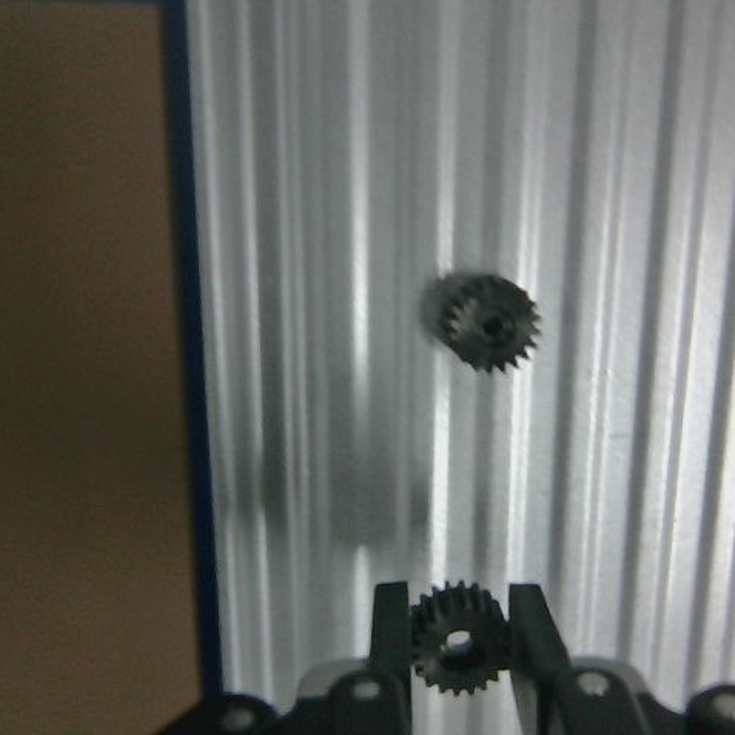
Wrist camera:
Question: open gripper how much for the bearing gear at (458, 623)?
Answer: 1.8 centimeters

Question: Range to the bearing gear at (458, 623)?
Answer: 14.1 centimeters

